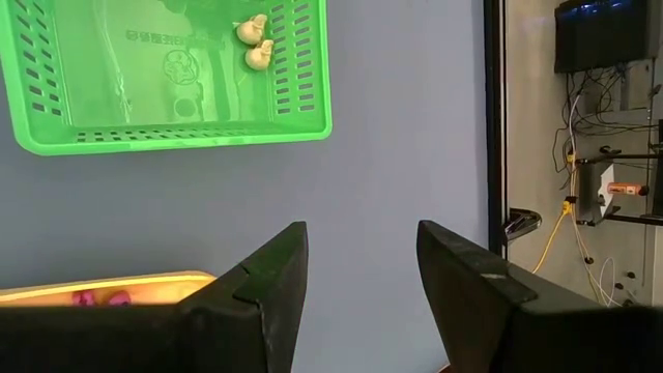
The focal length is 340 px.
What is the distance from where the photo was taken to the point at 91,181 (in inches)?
7.51

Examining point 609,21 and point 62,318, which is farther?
point 609,21

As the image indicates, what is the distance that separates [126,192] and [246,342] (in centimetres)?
18.7

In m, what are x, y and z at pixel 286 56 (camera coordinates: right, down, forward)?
(-0.029, -0.089, 0.231)

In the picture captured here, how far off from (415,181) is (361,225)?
0.271ft

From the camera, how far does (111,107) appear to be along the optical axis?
0.630 ft

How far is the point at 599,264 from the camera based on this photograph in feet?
10.36

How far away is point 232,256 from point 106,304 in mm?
79

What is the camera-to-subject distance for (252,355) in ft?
0.17

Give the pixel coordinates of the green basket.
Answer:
(167, 128)

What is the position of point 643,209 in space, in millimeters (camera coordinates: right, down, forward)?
(2731, 209, 2889)

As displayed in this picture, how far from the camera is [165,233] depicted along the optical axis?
0.706ft

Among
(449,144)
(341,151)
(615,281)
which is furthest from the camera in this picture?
(615,281)

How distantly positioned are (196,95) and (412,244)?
0.25 metres

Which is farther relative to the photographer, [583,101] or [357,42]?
[583,101]

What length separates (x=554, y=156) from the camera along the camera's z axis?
2496mm

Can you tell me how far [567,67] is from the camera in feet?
8.04

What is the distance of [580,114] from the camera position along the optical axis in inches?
107.77
